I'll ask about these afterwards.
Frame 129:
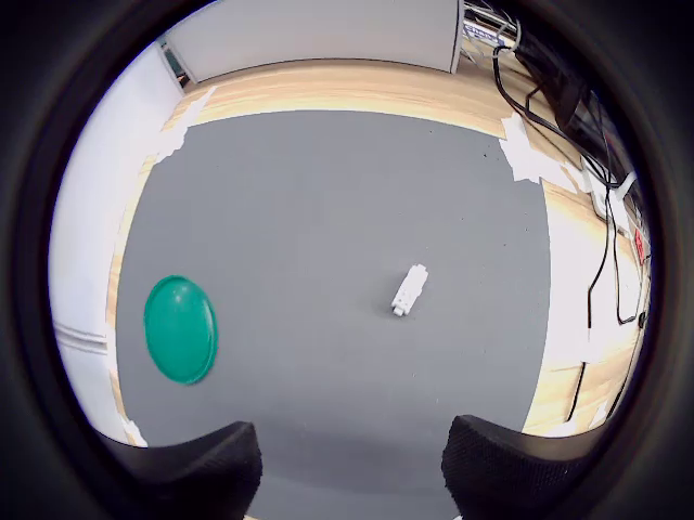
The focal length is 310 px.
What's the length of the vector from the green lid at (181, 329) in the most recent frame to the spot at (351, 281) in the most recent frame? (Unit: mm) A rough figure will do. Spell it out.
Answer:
One hundred thirty-seven millimetres.
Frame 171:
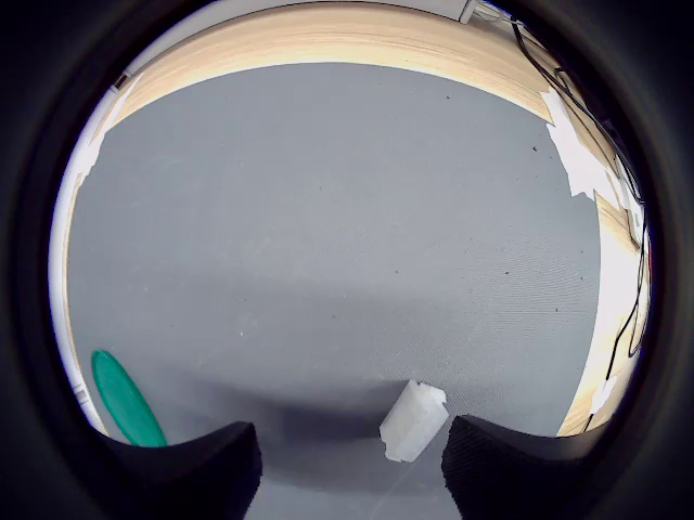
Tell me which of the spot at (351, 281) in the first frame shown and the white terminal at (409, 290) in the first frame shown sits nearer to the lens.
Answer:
The white terminal at (409, 290) in the first frame shown.
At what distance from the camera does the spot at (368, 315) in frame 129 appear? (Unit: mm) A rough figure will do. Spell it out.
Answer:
One hundred ninety millimetres.
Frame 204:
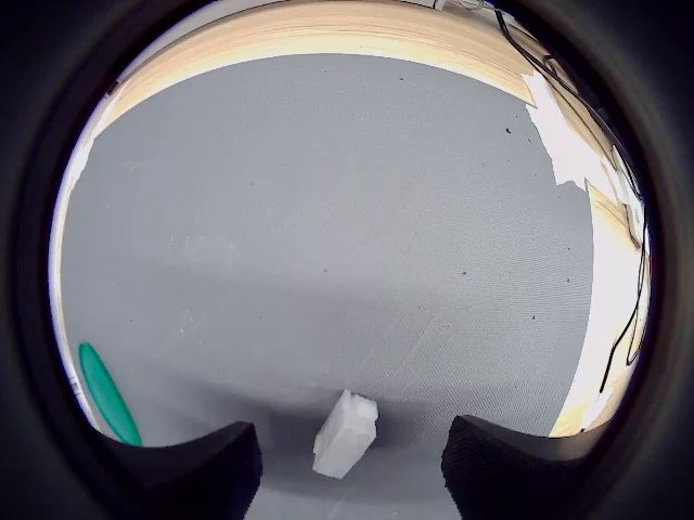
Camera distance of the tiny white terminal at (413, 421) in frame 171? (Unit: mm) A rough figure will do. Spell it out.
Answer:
Eighty millimetres.
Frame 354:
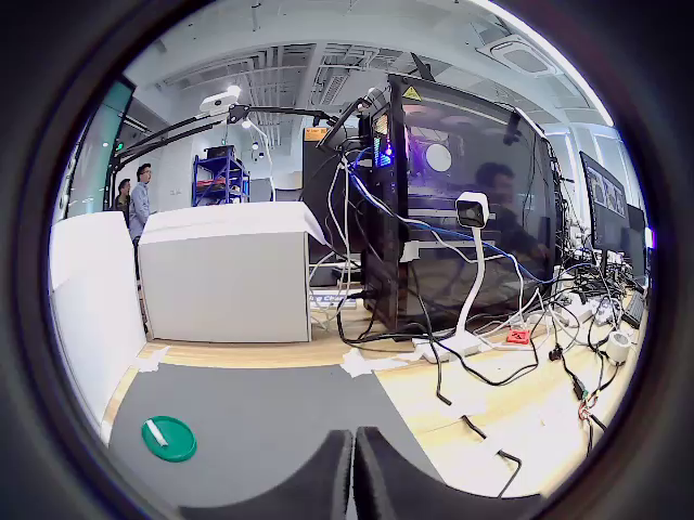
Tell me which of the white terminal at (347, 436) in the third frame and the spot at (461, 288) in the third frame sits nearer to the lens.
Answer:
The white terminal at (347, 436) in the third frame.
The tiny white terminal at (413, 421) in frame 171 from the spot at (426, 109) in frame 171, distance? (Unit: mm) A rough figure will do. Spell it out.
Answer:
One hundred seventeen millimetres.
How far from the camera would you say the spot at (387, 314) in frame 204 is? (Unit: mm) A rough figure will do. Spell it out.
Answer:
Ninety-five millimetres.
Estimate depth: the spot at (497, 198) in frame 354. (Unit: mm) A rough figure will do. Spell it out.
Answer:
Five hundred twenty-one millimetres.
